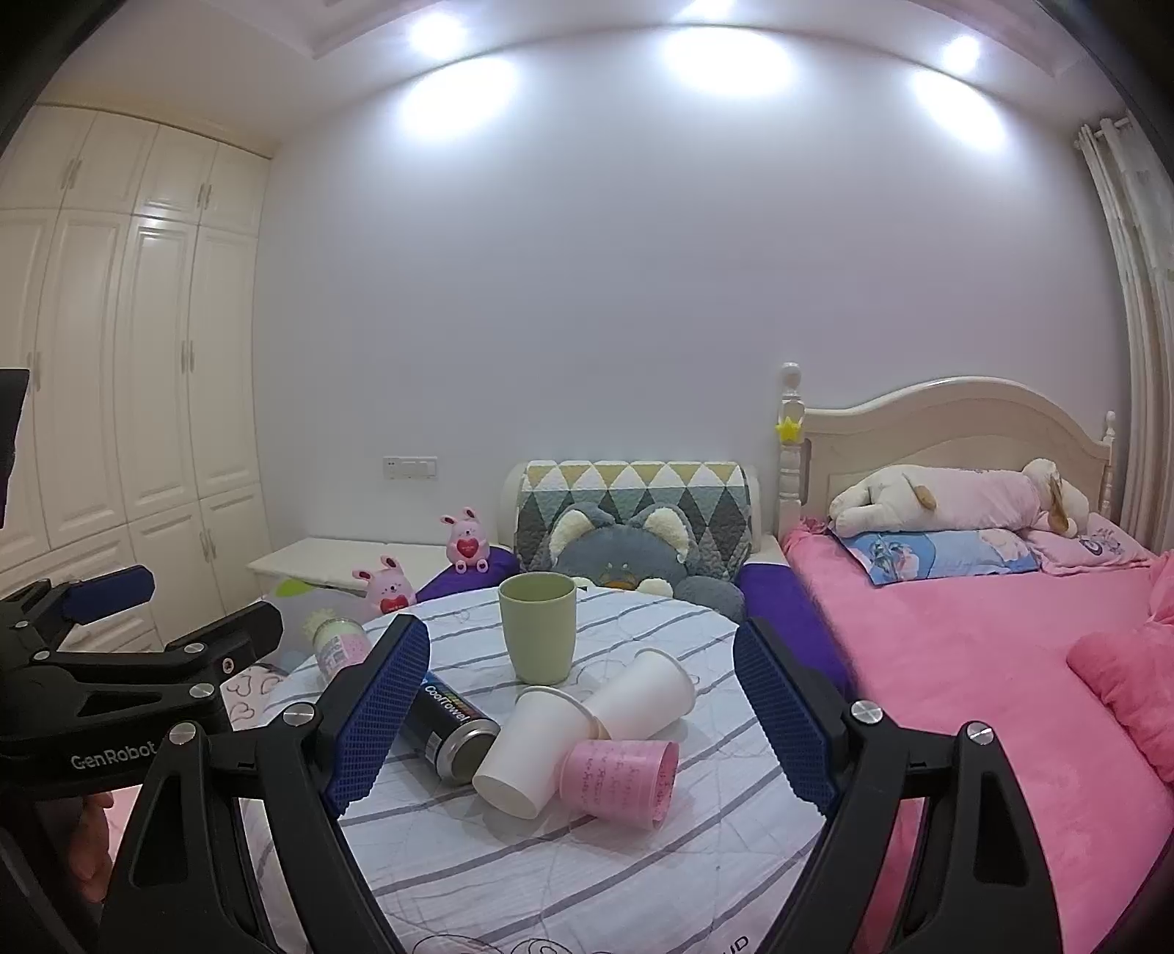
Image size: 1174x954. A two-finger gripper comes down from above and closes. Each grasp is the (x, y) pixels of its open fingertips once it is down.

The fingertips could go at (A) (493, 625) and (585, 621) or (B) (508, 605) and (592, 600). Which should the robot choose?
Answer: A

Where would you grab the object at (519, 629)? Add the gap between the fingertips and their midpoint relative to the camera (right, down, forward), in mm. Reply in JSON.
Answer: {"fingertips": [[493, 625], [582, 625]], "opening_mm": 86, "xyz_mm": [-40, 117, 424]}

